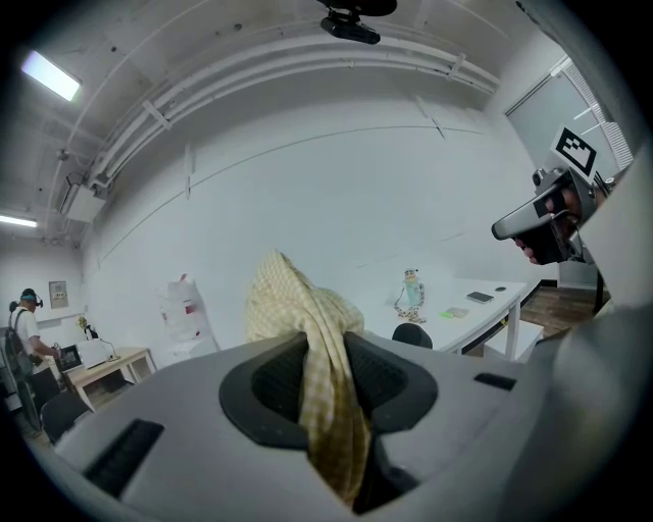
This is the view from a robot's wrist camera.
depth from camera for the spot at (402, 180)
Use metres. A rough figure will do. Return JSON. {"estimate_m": 1.06}
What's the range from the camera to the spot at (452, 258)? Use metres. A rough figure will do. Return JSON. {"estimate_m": 1.04}
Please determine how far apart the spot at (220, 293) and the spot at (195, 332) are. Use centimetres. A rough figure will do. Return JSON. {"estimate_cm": 38}
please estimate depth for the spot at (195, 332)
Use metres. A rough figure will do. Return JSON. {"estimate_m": 0.89}
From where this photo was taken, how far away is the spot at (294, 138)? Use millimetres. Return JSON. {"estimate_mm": 1076}
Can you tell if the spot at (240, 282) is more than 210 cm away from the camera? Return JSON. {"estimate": false}
